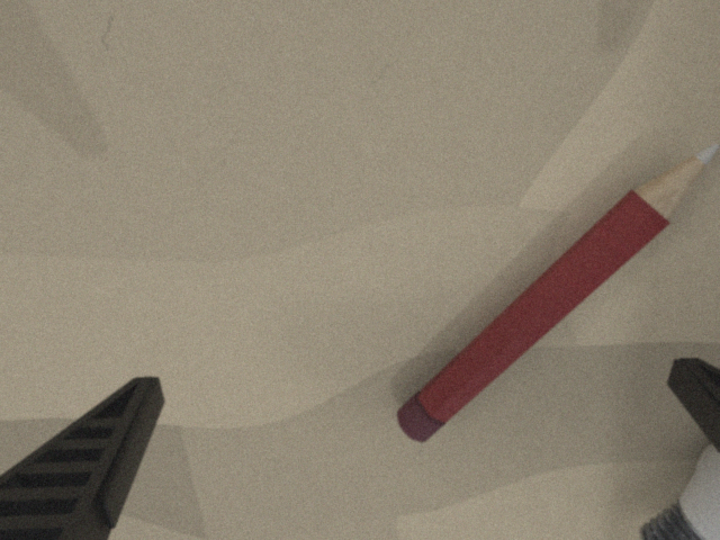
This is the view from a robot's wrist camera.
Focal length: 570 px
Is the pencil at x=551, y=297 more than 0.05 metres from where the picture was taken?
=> yes
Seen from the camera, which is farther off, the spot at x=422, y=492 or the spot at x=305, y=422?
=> the spot at x=422, y=492
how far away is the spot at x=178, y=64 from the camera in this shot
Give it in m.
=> about 0.086 metres
